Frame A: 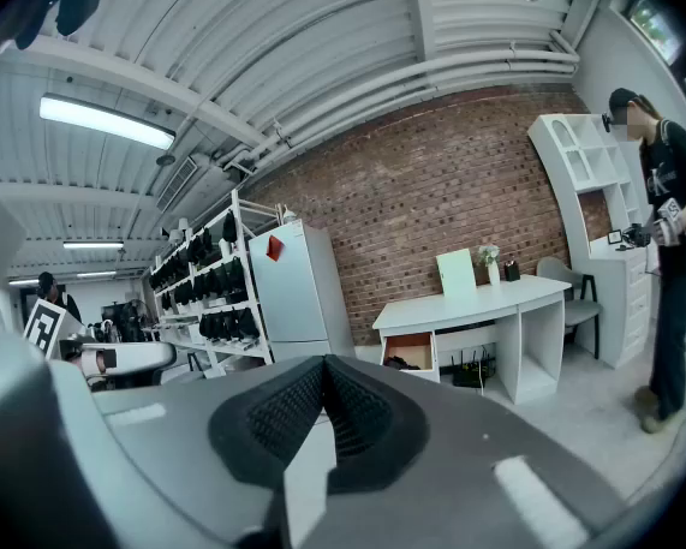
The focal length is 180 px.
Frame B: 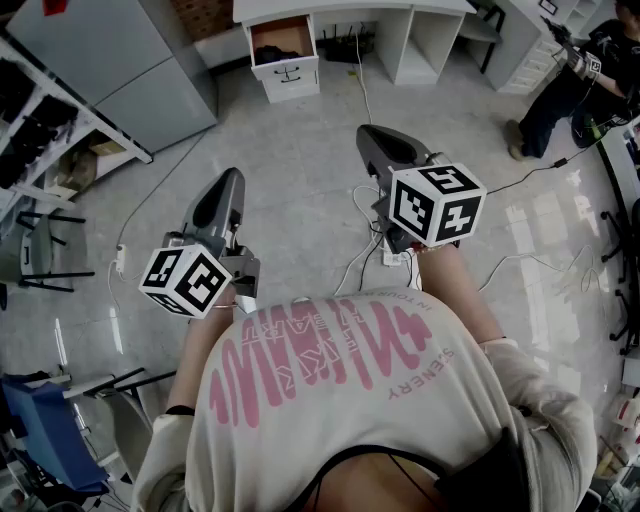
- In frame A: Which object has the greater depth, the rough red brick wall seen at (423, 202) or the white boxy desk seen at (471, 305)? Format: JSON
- {"estimate": "rough red brick wall"}
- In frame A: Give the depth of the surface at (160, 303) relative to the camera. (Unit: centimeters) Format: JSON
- {"estimate_cm": 226}
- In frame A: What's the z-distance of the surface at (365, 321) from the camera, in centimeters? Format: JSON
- {"estimate_cm": 169}
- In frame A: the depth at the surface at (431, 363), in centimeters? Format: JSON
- {"estimate_cm": 86}
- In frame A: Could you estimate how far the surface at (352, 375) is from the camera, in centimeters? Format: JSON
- {"estimate_cm": 8}
